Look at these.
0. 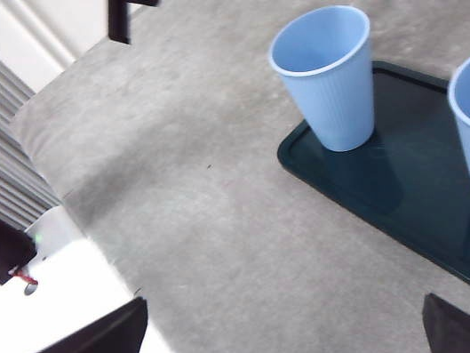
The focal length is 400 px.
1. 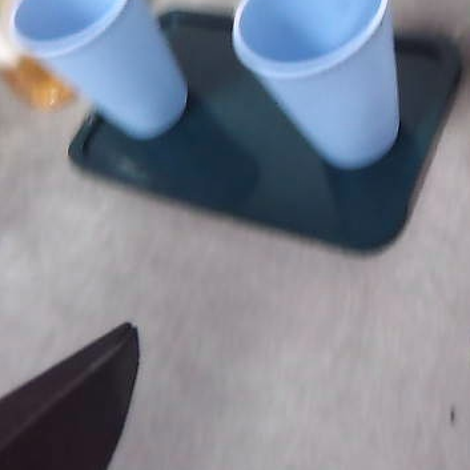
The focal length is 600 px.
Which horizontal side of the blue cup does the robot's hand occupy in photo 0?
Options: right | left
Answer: left
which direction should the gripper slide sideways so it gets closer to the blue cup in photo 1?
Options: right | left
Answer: left
